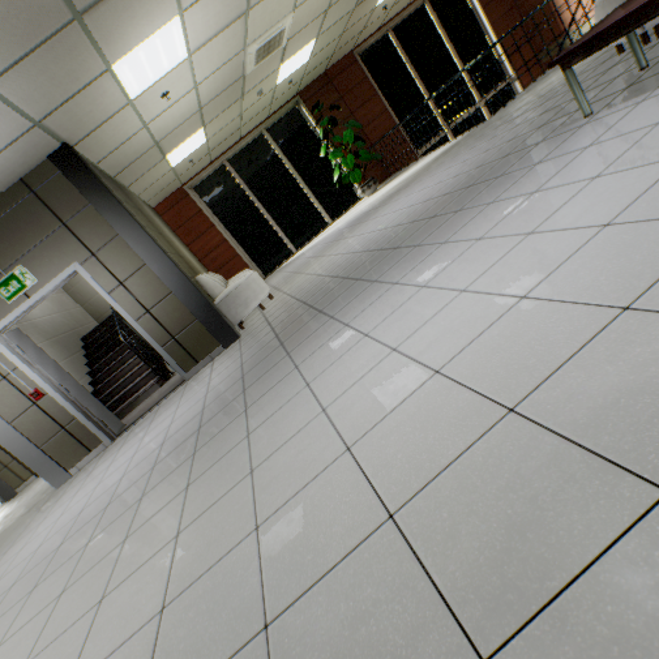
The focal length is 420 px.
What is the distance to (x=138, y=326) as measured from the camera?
5.99 m

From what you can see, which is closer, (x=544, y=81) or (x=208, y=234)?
(x=544, y=81)

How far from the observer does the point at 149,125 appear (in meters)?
6.84

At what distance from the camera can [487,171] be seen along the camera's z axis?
437cm

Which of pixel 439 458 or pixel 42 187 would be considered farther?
pixel 42 187

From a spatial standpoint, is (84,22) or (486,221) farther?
(84,22)

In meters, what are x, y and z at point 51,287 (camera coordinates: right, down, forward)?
(-3.71, -0.54, 5.68)

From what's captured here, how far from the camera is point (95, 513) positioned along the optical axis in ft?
11.7

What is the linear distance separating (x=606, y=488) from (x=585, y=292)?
2.88 ft

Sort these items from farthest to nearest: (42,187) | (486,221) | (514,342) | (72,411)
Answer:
(72,411)
(42,187)
(486,221)
(514,342)

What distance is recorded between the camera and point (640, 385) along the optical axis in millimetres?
1059

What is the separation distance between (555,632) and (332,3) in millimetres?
9654

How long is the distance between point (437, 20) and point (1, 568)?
15535 mm

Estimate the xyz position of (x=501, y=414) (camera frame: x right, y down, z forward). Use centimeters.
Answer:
(55, 27, 131)

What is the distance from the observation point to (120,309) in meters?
5.90

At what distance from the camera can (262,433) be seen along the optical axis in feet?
8.25

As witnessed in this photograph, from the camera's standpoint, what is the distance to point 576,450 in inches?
40.3

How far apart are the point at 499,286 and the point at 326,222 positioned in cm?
1112

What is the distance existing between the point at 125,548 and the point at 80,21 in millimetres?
4443

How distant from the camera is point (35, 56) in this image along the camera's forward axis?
3.90 m

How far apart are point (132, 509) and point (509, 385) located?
2813 millimetres

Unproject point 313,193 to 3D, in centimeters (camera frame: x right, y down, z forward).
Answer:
(-45, -395, 1254)

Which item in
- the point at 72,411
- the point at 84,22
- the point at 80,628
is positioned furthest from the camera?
the point at 72,411
